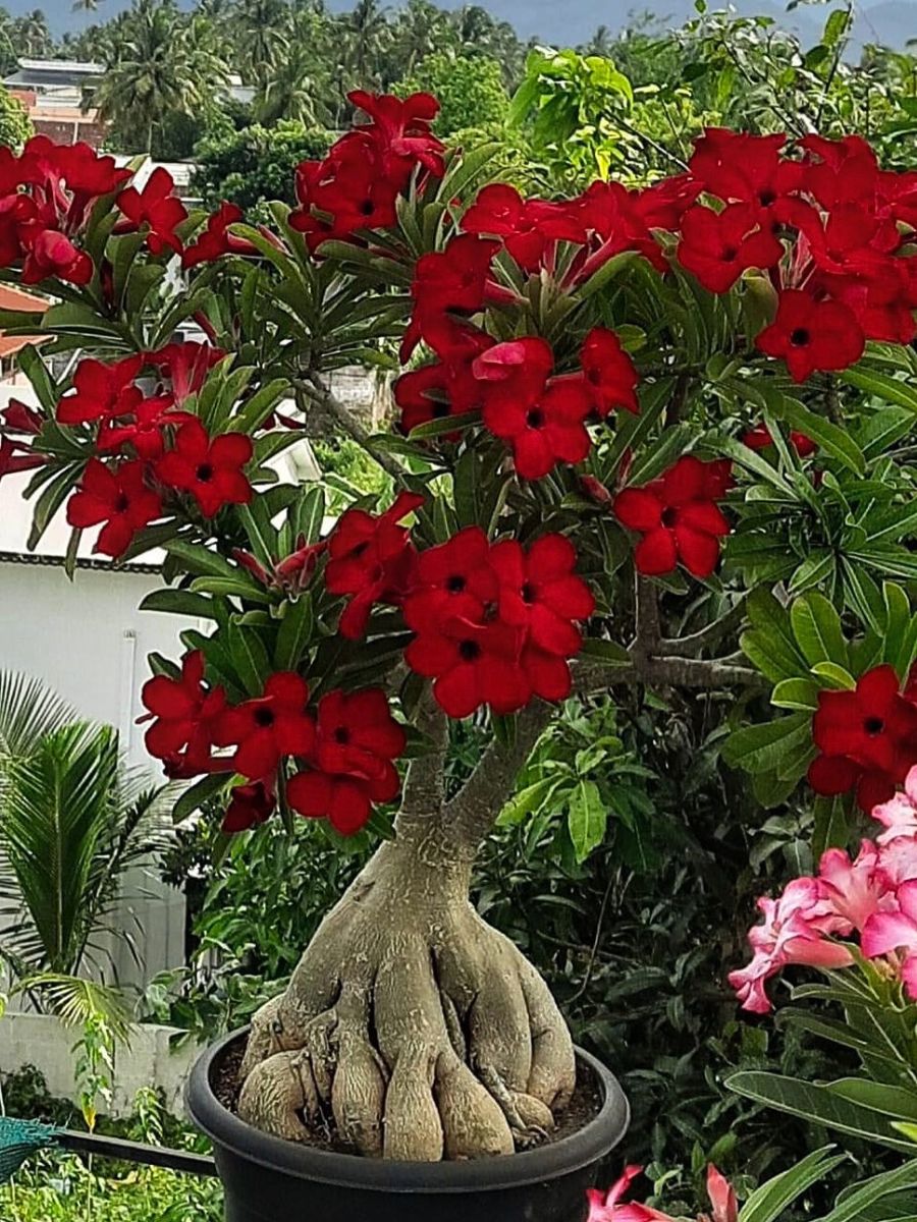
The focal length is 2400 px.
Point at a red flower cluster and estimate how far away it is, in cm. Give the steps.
Location: (277, 739)
Endpoints: (143, 717), (395, 771)
Apparent size = √((395 - 143)² + (771 - 717)²) = 258 px
Actual size ≈ 15.4 cm
Distance = focal length × actual size / apparent size = 2400 × 15.4 / 258 = 143.3 cm
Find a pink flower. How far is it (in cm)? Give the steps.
Location: (790, 941)
Endpoints: (740, 1001), (825, 899)
Apparent size = √((825 - 740)² + (1001 - 899)²) = 133 px
Actual size ≈ 6.6 cm
Distance = focal length × actual size / apparent size = 2400 × 6.6 / 133 = 119.1 cm
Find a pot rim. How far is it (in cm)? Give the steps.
Location: (405, 1171)
Endpoints: (192, 1119), (606, 1153)
Apparent size = √((606 - 192)² + (1153 - 1119)²) = 415 px
Actual size ≈ 28.8 cm
Distance = focal length × actual size / apparent size = 2400 × 28.8 / 415 = 166.6 cm
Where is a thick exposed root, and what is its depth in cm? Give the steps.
Location: (410, 1033)
Endpoints: (256, 1022), (571, 1045)
Apparent size = √((571 - 256)² + (1045 - 1022)²) = 316 px
Actual size ≈ 23.0 cm
Distance = focal length × actual size / apparent size = 2400 × 23.0 / 316 = 174.7 cm
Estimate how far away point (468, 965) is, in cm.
177.0
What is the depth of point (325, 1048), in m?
1.736
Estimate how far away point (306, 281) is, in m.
1.636
